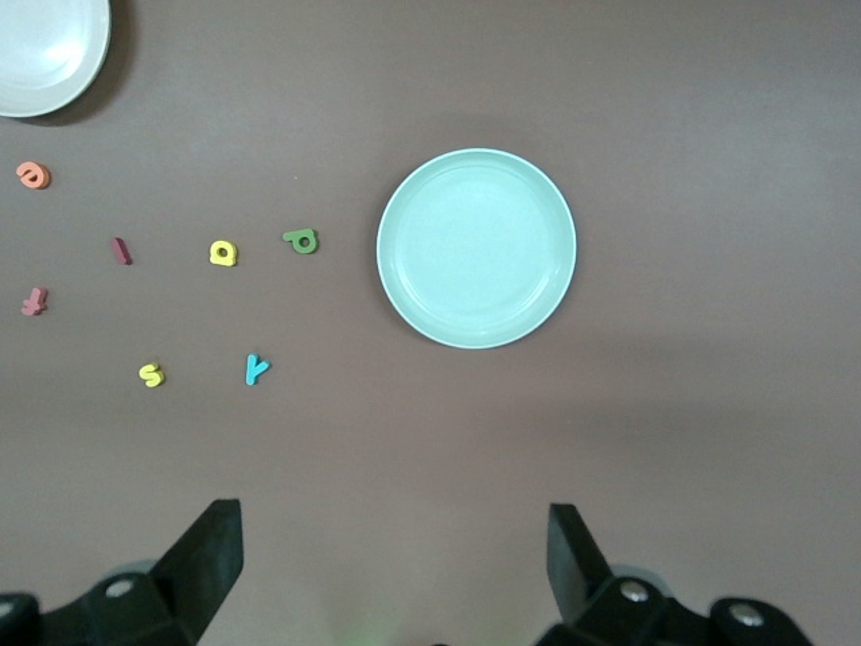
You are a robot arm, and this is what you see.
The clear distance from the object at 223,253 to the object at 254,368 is 9.8 cm.
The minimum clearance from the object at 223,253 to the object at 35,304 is 18.9 cm.
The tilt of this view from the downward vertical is 12 deg.
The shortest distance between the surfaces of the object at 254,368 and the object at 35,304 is 22.5 cm.
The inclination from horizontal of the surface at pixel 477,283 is 1 deg.
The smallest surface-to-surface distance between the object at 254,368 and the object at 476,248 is 15.5 cm.
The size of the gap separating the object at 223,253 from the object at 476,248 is 14.9 cm.
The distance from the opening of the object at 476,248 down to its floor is 1.9 cm.
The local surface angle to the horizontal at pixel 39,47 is 1 deg.
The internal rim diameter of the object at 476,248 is 18.8 cm.
